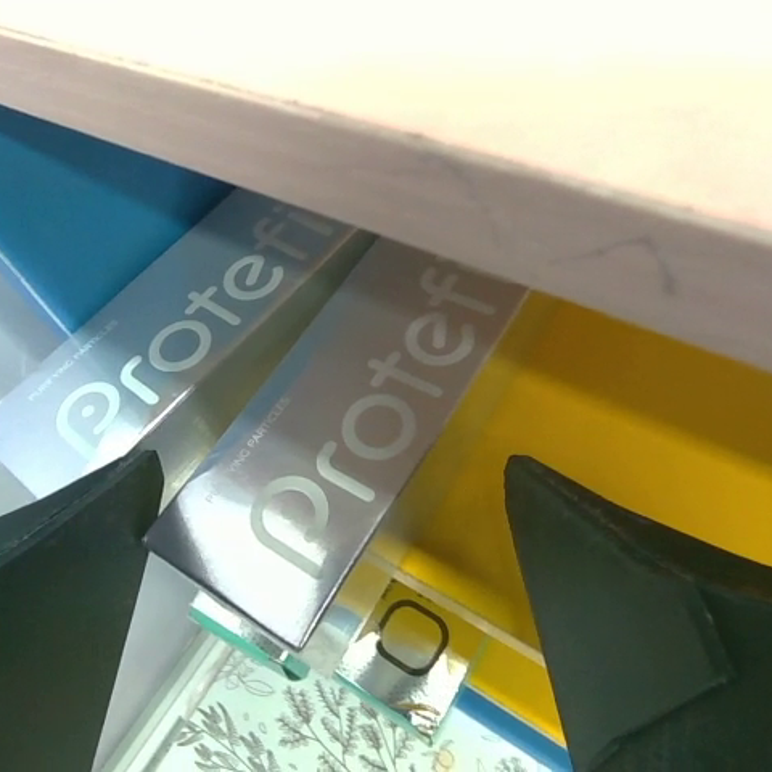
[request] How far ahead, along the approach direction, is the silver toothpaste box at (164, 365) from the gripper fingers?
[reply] 2.3 cm
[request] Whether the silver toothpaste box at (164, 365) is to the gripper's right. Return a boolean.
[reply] false
